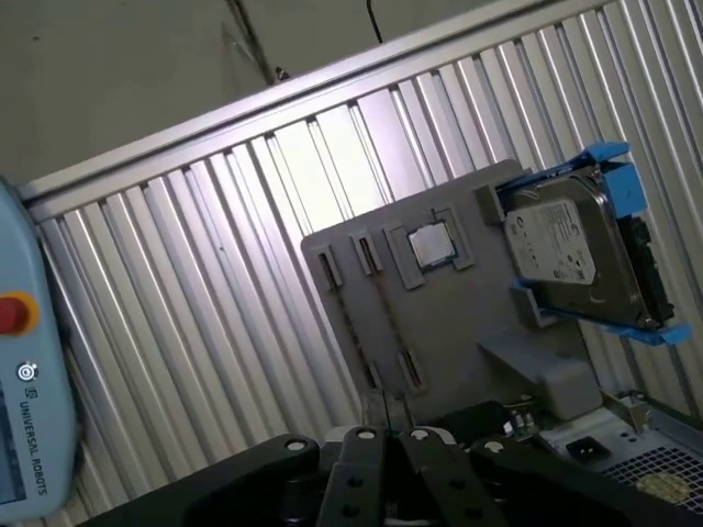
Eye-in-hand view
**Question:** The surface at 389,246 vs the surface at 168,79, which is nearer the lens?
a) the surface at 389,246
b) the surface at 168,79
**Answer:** a) the surface at 389,246

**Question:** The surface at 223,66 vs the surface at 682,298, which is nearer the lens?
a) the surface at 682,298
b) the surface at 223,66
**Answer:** a) the surface at 682,298

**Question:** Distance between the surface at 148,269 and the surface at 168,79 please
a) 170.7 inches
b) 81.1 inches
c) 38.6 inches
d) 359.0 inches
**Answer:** c) 38.6 inches

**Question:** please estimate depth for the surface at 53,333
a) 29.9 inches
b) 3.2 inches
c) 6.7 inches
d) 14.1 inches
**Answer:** d) 14.1 inches

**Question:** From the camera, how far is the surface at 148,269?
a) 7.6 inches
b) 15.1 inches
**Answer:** b) 15.1 inches

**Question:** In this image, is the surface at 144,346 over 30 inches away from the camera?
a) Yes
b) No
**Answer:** b) No

